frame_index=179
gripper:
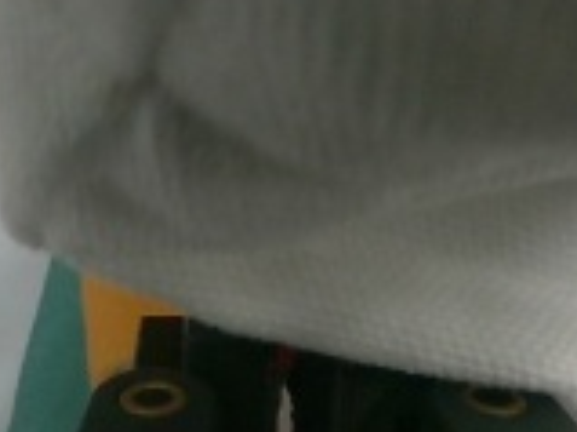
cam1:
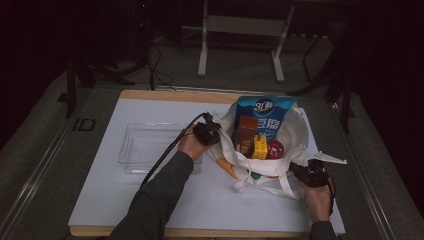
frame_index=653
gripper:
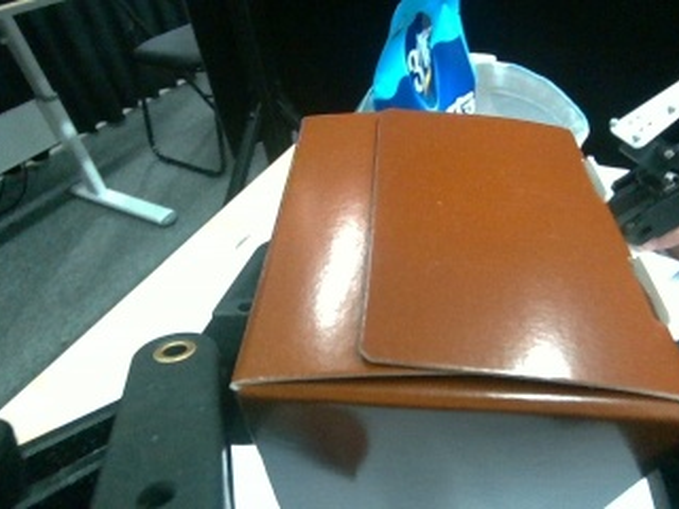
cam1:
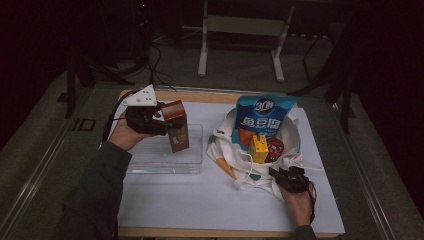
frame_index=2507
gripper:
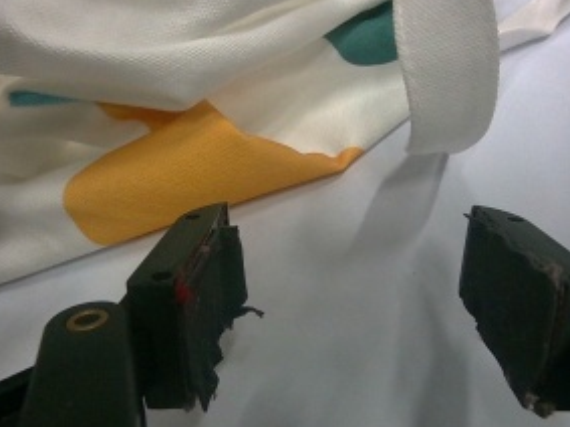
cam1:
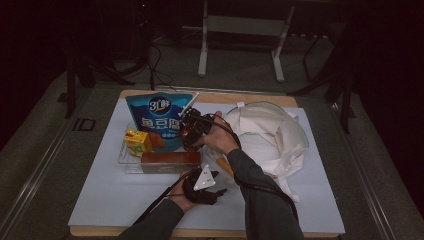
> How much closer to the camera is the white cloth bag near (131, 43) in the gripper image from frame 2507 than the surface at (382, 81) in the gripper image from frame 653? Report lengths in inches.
6.1 in
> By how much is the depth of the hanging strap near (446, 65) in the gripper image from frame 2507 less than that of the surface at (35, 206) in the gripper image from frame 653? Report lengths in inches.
67.2 in
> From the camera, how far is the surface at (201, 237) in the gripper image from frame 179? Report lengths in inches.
approximately 3.1 in
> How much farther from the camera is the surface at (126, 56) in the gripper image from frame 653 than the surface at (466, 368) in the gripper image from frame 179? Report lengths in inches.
84.2 in
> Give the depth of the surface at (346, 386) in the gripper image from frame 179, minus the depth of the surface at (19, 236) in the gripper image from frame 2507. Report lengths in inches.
-2.3 in
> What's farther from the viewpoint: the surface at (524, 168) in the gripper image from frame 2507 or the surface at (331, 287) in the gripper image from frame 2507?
the surface at (524, 168) in the gripper image from frame 2507
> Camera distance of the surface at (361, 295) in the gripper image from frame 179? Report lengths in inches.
approximately 3.1 in
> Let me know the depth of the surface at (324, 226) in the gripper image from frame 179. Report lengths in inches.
approximately 3.1 in
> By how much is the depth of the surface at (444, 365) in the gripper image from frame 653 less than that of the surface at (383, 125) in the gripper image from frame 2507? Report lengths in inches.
4.2 in
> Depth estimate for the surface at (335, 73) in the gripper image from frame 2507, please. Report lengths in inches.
approximately 6.4 in
